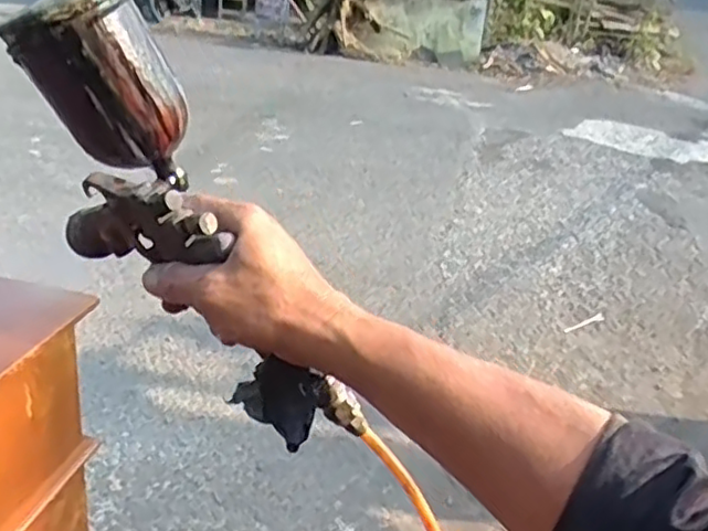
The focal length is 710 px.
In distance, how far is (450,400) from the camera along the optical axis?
377 mm

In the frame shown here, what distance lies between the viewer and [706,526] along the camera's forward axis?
1.047 feet

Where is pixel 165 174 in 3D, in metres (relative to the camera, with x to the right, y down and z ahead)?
(-0.131, -0.063, 0.491)

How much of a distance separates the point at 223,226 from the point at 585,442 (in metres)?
0.233

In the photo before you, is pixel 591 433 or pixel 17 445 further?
pixel 17 445

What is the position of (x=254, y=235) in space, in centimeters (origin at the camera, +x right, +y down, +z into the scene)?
(-5.6, -1.7, 40.3)

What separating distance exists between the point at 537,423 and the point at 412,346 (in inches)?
3.00

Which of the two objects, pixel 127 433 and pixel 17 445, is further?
pixel 127 433

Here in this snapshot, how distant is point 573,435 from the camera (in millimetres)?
361

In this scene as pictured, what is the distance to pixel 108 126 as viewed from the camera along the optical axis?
441mm

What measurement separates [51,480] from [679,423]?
244.0 centimetres

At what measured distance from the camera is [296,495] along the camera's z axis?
205.8cm

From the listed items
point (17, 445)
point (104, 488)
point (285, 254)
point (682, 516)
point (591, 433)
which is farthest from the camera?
point (104, 488)

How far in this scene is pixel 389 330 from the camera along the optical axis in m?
0.387

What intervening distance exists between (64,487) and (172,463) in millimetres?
1501

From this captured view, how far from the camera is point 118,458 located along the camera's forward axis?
2.189 metres

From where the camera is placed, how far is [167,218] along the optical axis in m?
0.411

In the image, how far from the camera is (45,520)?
705 millimetres

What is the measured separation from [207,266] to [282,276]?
0.045 meters

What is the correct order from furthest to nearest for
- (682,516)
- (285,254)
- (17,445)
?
1. (17,445)
2. (285,254)
3. (682,516)

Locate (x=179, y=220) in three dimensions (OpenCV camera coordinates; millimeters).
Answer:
(-102, -26, 415)

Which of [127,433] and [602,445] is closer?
[602,445]

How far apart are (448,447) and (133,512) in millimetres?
1813
